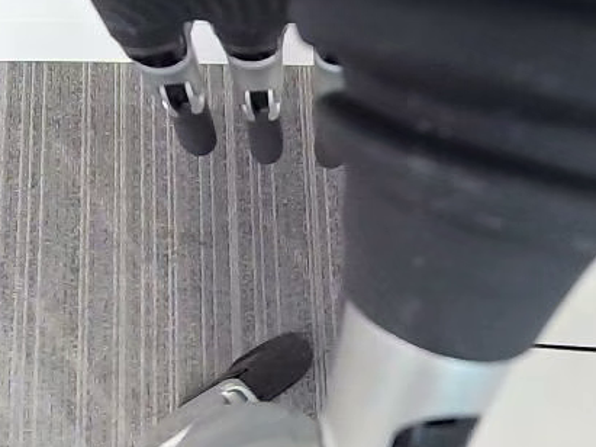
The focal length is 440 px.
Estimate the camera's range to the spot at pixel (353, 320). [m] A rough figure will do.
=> 0.09 m from the camera.
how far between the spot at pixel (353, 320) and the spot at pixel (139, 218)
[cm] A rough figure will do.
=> Straight line: 50 cm.
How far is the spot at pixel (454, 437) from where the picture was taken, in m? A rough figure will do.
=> I'd estimate 0.09 m.
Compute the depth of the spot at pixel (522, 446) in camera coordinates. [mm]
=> 397 mm.
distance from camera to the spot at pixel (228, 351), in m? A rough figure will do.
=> The depth is 0.53 m.
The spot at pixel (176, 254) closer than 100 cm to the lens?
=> yes
